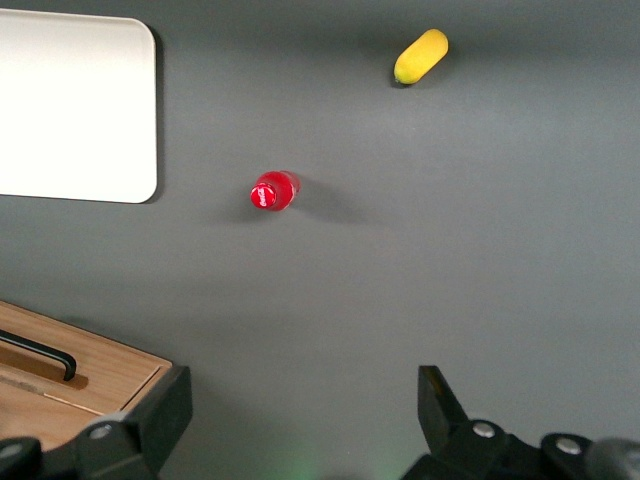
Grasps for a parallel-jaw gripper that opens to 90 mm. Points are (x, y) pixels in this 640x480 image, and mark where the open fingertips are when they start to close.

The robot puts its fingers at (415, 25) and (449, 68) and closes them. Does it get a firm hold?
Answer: Yes

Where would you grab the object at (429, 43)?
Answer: [[404, 42], [432, 76]]

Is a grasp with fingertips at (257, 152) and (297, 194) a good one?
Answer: No

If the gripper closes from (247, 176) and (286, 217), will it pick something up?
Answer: Yes

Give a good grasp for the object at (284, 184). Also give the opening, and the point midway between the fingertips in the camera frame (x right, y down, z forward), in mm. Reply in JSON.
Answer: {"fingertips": [[264, 170], [284, 214]], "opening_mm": 56, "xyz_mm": [-59, -56, 454]}

